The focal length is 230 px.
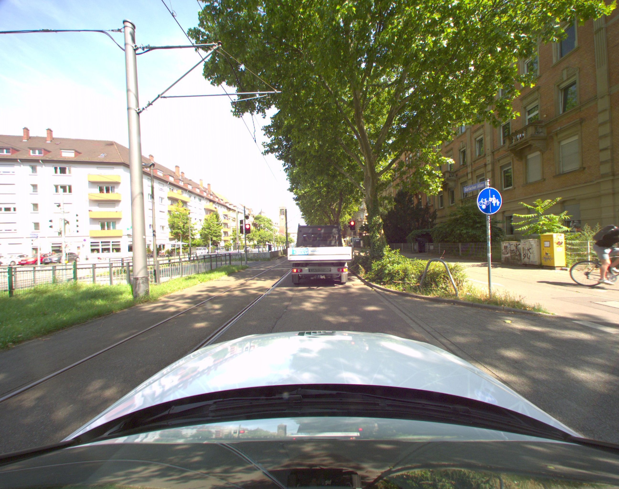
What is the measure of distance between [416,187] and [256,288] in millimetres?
10568

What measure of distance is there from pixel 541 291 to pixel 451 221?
10914 mm

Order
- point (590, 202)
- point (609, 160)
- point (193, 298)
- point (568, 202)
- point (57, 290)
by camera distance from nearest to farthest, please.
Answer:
point (193, 298) → point (57, 290) → point (609, 160) → point (590, 202) → point (568, 202)

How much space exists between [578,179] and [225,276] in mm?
20454

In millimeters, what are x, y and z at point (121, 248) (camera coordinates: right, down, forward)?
(-31145, 915, 37486)

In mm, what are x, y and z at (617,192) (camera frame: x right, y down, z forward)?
(15207, -2516, 11602)

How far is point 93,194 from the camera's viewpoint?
3614cm

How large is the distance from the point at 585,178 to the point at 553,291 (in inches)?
499

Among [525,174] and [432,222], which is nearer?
[525,174]

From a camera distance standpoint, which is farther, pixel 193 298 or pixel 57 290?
pixel 57 290

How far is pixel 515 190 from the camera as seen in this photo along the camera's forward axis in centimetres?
1767

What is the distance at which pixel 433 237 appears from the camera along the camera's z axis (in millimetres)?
18803

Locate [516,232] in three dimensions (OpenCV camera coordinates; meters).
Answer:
(15.50, -0.78, 17.73)

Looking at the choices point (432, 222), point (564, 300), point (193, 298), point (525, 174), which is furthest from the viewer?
point (432, 222)

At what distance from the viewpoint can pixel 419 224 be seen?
2809 centimetres

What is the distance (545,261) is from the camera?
8.91 metres

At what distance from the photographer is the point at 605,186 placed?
12.0 m

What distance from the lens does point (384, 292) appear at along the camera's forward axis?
673 cm

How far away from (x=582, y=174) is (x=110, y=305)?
22286 mm

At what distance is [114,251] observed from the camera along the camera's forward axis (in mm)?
37576

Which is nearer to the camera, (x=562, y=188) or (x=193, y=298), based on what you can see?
(x=193, y=298)

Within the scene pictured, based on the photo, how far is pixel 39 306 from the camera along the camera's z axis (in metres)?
5.63

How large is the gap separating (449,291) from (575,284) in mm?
3918
